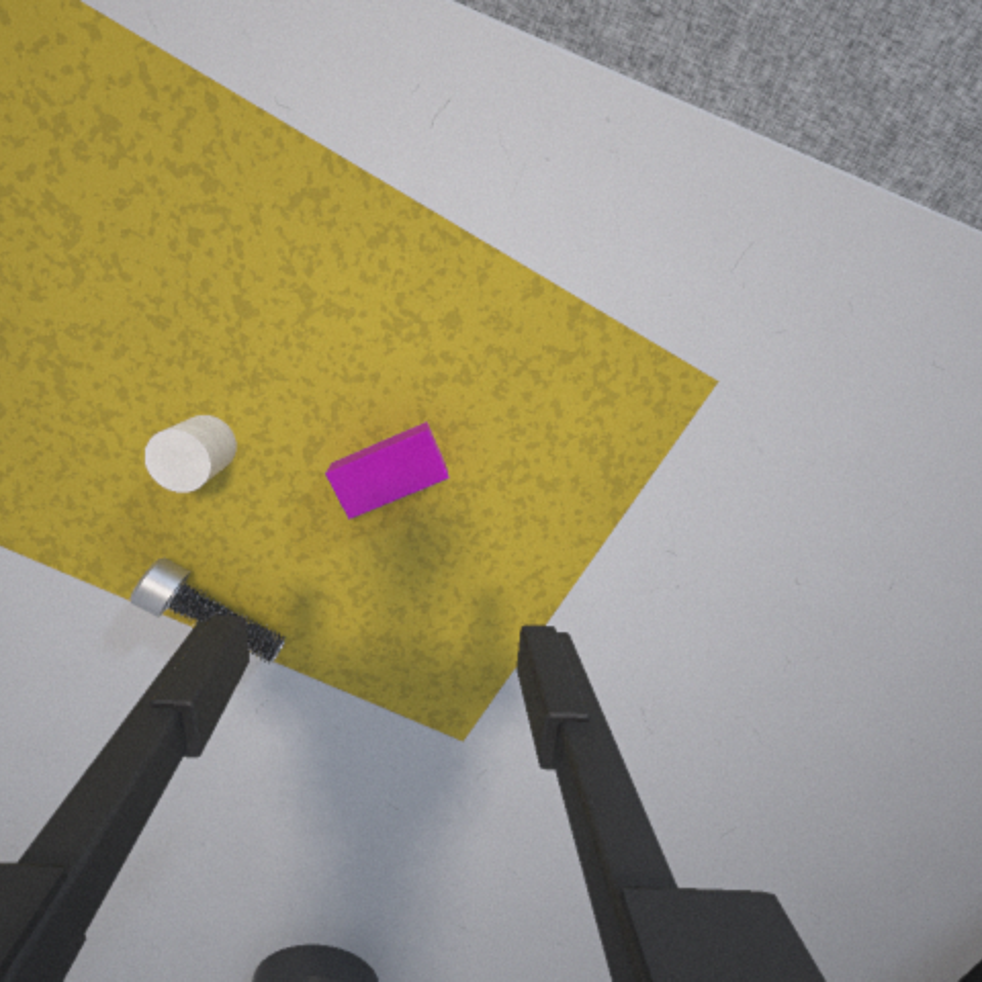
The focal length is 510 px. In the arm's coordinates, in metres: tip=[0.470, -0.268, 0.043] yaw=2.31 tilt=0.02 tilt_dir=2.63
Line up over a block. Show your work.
Block: at (387, 471)
Spot straight below the gripper: (400, 489)
Error right in the picture: about -0.005 m
Error up in the picture: about 0.014 m
Picture right, in the arm's axes = (cos(yaw), sin(yaw)) = (cos(2.31), sin(2.31)) = (-0.674, 0.739)
Picture up, in the arm's axes = (-sin(yaw), cos(yaw)) = (-0.739, -0.674)
Move = error right * picture right + error up * picture up = -0.005 * (-0.674, 0.739) + 0.014 * (-0.739, -0.674) = (-0.007, -0.013) m
Target = tip + move = (0.470, -0.268) + (-0.007, -0.013) = (0.463, -0.281) m
Distance to move = sqrt((-0.007)^2 + (-0.013)^2) = 0.015 m
Lined up already (within 0.02 m)? 0.015 < 0.02, so yes
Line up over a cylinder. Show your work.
Cylinder: at (191, 453)
Spot straight below the gripper: (400, 489)
Error right in the picture: about -0.083 m
Error up in the picture: about 0.024 m
Picture right, in the arm's axes = (cos(yaw), sin(yaw)) = (cos(2.31), sin(2.31)) = (-0.674, 0.739)
Picture up, in the arm's axes = (-sin(yaw), cos(yaw)) = (-0.739, -0.674)
Move = error right * picture right + error up * picture up = -0.083 * (-0.674, 0.739) + 0.024 * (-0.739, -0.674) = (0.038, -0.078) m
Target = tip + move = (0.470, -0.268) + (0.038, -0.078) = (0.508, -0.346) m
Distance to move = sqrt(0.038^2 + (-0.078)^2) = 0.087 m
Lined up already (within 0.02 m)? 0.087 >= 0.02, so no
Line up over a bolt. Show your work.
Bolt: at (181, 598)
Spot straight below the gripper: (400, 489)
Error right in the picture: about -0.102 m
Error up in the picture: about -0.051 m
Picture right, in the arm's axes = (cos(yaw), sin(yaw)) = (cos(2.31), sin(2.31)) = (-0.674, 0.739)
Picture up, in the arm's axes = (-sin(yaw), cos(yaw)) = (-0.739, -0.674)
Move = error right * picture right + error up * picture up = -0.102 * (-0.674, 0.739) + (-0.051) * (-0.739, -0.674) = (0.106, -0.041) m
Target = tip + move = (0.470, -0.268) + (0.106, -0.041) = (0.576, -0.309) m
Distance to move = sqrt(0.106^2 + (-0.041)^2) = 0.114 m
Lined up already (within 0.02 m)? 0.114 >= 0.02, so no
